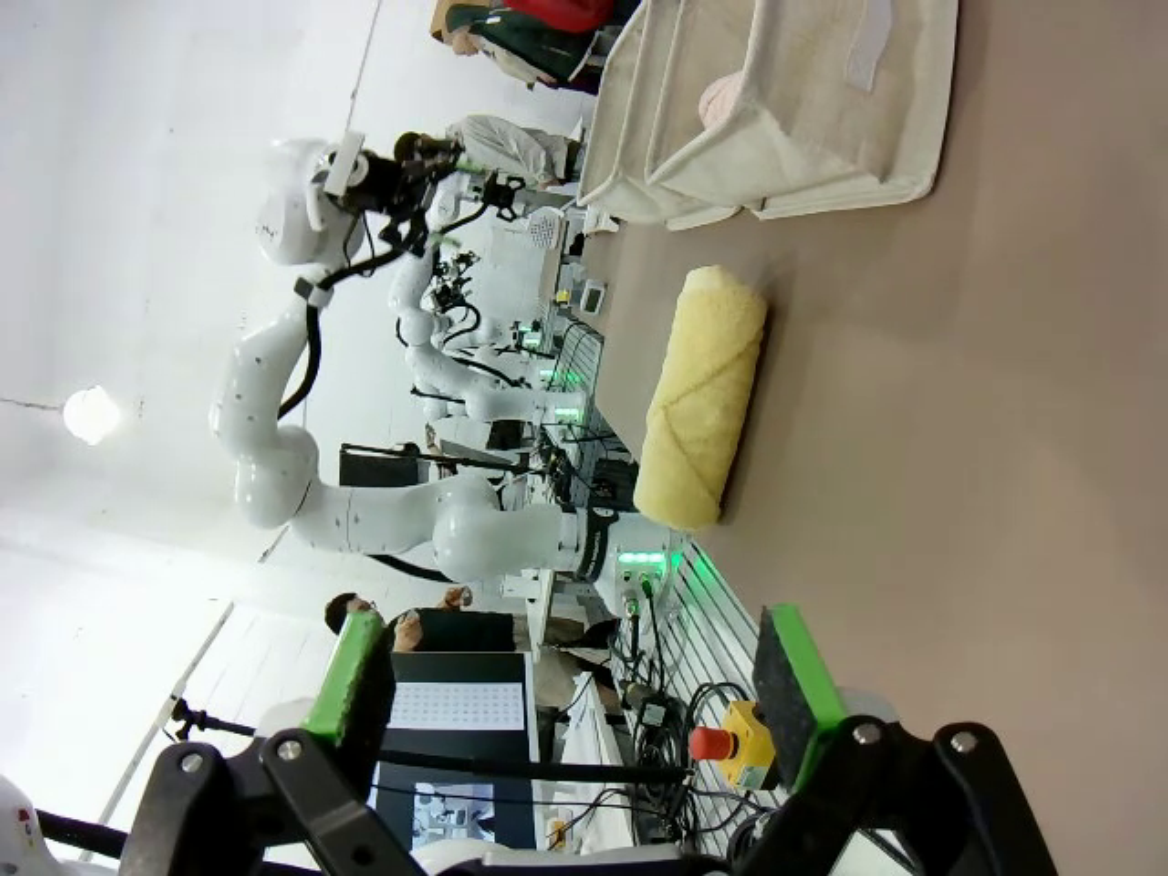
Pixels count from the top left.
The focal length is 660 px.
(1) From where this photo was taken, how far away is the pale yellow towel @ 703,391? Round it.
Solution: 54 cm.
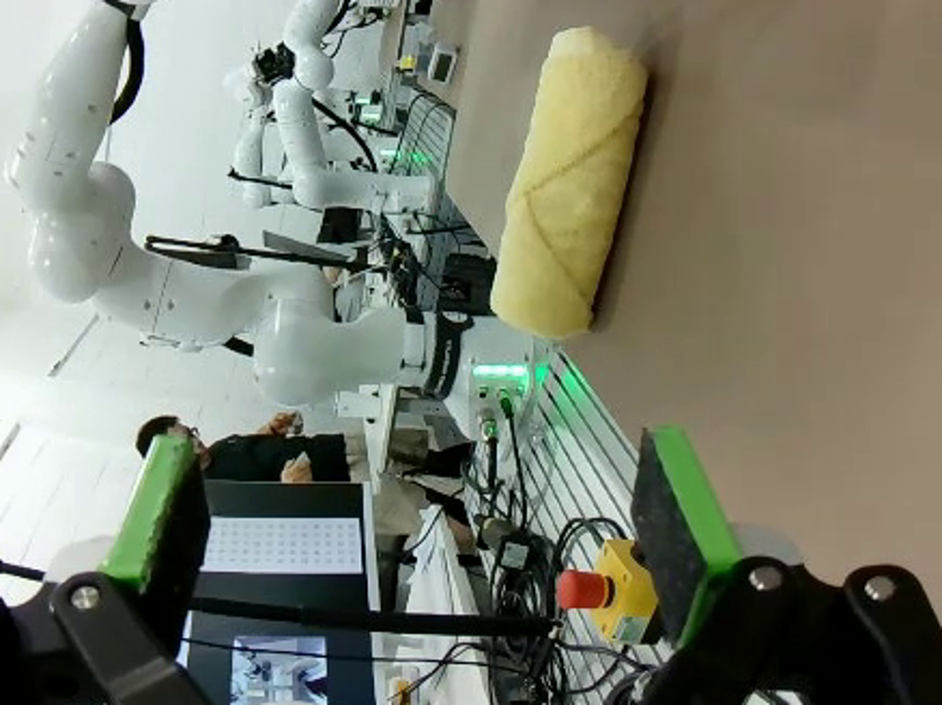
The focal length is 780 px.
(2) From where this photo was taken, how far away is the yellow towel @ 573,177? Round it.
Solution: 54 cm.
